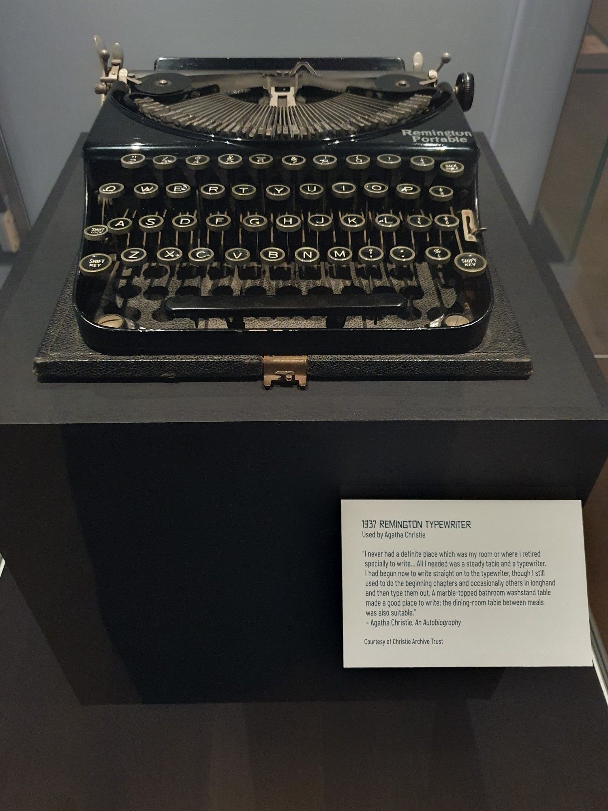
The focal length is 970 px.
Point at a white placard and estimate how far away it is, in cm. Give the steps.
Position in the image: (463, 584)
Opposite edges: (342, 580), (585, 589)
Apparent size = √((585 − 342)² + (589 − 580)²) = 243 px
True size ≈ 14.0 cm
Distance from the camera = focal length × true size ÷ apparent size = 970 × 14.0 ÷ 243 = 55.9 cm
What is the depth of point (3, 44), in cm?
78.1
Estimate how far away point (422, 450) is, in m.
0.54
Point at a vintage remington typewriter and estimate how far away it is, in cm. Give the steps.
Position in the image: (280, 213)
Opposite edges: (86, 210), (478, 216)
Apparent size = √((478 − 86)² + (216 − 210)²) = 392 px
True size ≈ 23.7 cm
Distance from the camera = focal length × true size ÷ apparent size = 970 × 23.7 ÷ 392 = 58.6 cm
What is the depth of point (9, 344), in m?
0.57
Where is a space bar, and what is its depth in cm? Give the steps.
Position in the image: (286, 305)
Opposite edges: (167, 307), (405, 305)
Apparent size = √((405 − 167)² + (307 − 305)²) = 238 px
True size ≈ 13.1 cm
Distance from the camera = focal length × true size ÷ apparent size = 970 × 13.1 ÷ 238 = 53.4 cm
